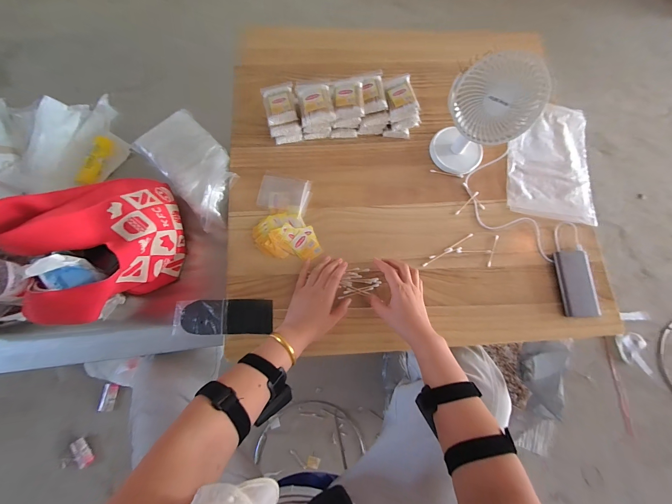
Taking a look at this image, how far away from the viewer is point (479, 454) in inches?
13.66

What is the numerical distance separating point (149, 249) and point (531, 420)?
3.458 ft

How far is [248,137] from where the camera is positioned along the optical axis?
615 mm

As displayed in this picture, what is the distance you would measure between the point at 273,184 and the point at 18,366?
650 millimetres

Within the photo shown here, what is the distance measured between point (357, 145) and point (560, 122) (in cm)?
50.2

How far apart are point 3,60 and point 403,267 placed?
3.497 feet

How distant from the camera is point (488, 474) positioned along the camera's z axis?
31.4 cm

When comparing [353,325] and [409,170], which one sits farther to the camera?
[409,170]

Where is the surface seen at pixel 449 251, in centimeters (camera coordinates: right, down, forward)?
(23.5, -0.2, 59.2)

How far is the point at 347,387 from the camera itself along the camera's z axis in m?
1.033

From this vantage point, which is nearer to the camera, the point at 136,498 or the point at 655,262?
the point at 136,498

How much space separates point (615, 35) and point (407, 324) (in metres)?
2.217

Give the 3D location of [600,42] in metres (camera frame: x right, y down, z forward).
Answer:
(1.489, -1.180, 1.616)

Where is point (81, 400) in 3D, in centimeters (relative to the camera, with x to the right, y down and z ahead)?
(-90.0, 52.7, 101.7)

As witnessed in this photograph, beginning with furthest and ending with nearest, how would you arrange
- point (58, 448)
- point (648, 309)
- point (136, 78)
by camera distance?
1. point (648, 309)
2. point (58, 448)
3. point (136, 78)

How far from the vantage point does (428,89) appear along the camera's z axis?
698mm

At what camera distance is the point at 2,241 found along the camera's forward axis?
459 mm

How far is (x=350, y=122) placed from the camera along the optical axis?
0.589 m

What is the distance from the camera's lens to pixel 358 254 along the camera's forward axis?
0.590 m

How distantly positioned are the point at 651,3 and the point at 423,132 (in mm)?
2080

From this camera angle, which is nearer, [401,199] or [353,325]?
[353,325]

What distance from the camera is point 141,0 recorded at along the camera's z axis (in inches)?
63.08

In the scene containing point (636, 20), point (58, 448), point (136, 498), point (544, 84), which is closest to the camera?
point (136, 498)
